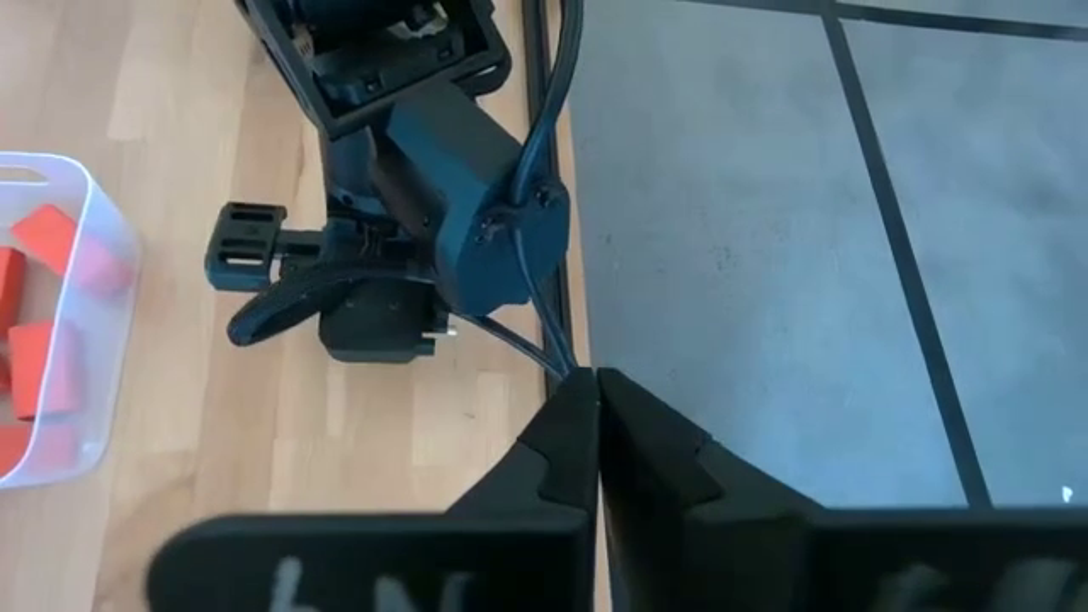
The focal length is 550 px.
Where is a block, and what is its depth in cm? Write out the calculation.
Position in the image: (12, 260)
Opposite edges: (12, 249), (12, 325)
Size in the image = 325 - 249 = 76 px
Physical size: about 5.2 cm
Depth = focal length * physical size / size in the image = 550 * 5.2 / 76 = 37.6 cm
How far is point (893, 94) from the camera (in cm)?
180.2
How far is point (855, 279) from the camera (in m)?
1.534
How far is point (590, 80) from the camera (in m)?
1.540
